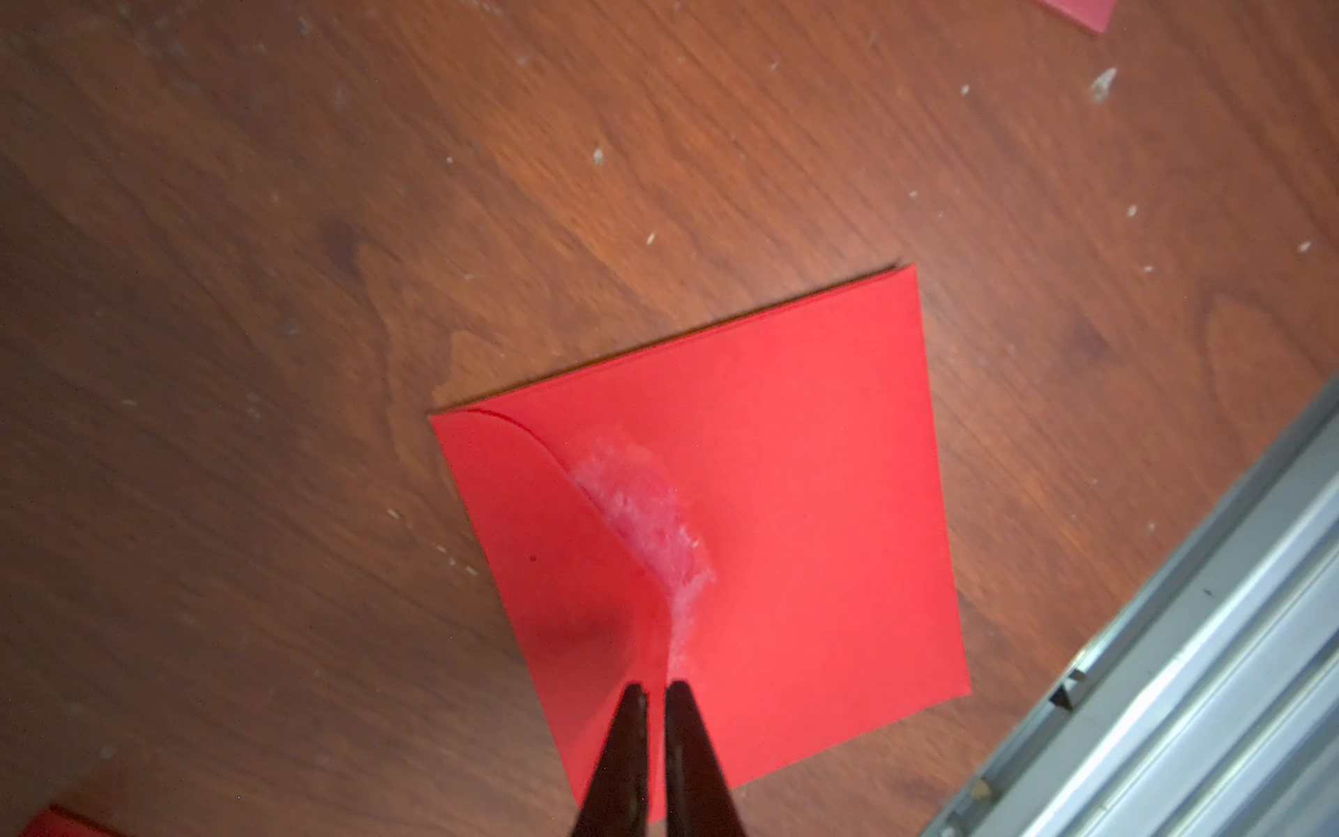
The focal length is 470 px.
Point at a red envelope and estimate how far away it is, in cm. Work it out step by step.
Position in the image: (704, 501)
Edge pixels: (513, 624), (940, 489)
Size in the image = sqrt((940 - 513)^2 + (624 - 489)^2) = 448 px
True size ≈ 11.0 cm
Depth = focal length * true size / size in the image = 470 * 11.0 / 448 = 11.5 cm
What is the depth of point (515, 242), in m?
0.10
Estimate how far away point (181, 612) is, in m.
0.10
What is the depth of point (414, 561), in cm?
10.7
